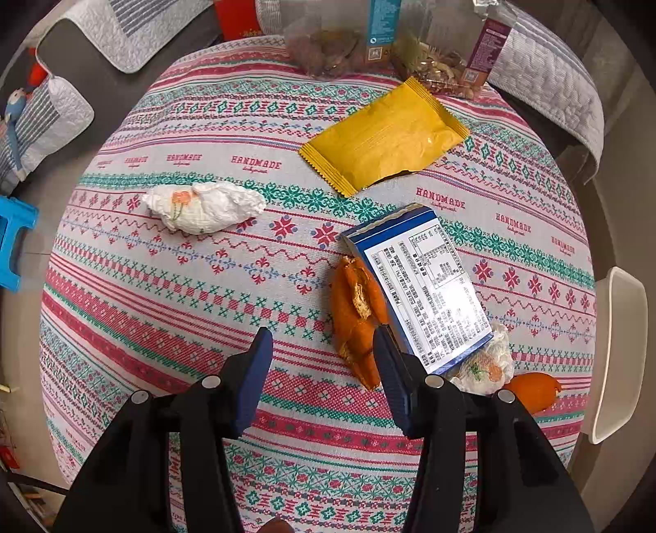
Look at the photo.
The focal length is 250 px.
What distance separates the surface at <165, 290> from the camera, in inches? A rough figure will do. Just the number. 6
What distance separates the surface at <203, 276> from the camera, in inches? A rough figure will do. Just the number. 6
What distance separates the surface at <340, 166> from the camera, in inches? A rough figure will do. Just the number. 7
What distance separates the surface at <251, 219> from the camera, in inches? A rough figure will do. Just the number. 7
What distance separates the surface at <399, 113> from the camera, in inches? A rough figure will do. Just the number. 7
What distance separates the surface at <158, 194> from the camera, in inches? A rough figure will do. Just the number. 6
